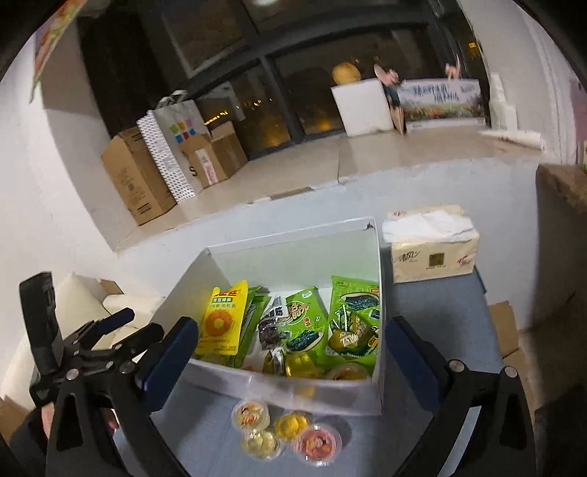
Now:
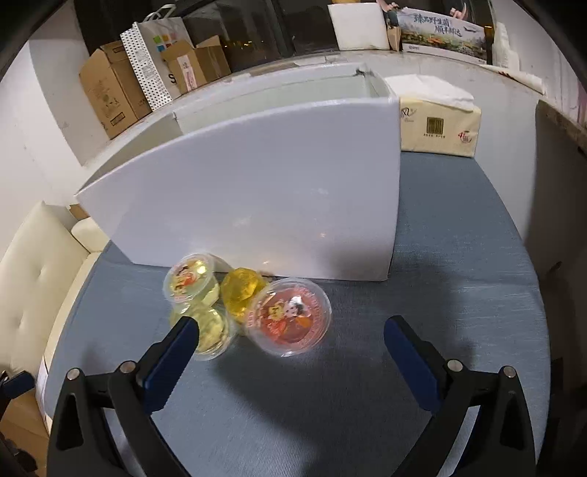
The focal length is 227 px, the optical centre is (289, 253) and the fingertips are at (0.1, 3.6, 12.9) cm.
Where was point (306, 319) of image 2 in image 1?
[327, 447]
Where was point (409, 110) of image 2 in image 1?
[414, 252]
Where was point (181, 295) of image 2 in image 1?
[247, 429]
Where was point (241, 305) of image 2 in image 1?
[290, 438]
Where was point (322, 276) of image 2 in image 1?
[338, 415]
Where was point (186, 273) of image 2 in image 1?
[248, 414]
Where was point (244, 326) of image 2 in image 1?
[291, 450]
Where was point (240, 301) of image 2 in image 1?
[289, 437]
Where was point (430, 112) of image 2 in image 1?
[433, 250]
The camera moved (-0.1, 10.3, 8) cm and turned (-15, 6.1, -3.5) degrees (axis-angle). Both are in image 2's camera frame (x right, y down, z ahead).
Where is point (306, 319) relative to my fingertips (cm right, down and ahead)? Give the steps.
Match in image 1: (327, 447)
Lens distortion: too large to triangulate
Depth by eye: about 11.7 cm
Right of the camera = (x - centre x) * depth / focal length = (306 - 289) * 11.7 / 227 = 0.9 cm
Down from the camera = (y - centre y) * depth / focal length = (319 - 253) * 11.7 / 227 = 3.4 cm
Offset = (right, down, depth) - fingertips = (0.9, 3.4, 11.7) - (0.1, 3.6, 12.9) = (0.8, -0.2, -1.2) cm
Would closing now pinch that exact spot? yes
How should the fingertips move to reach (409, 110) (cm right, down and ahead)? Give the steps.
Match in image 1: (414, 252)
Lens distortion: too large to triangulate
Depth by eye: about 19.7 cm
Right of the camera: about 14.0 cm
Down from the camera: about -16.8 cm
Offset = (right, down, depth) - fingertips = (14.0, -16.8, 19.7) - (0.1, 3.6, 12.9) = (13.9, -20.4, 6.8) cm
Would closing now pinch that exact spot? no
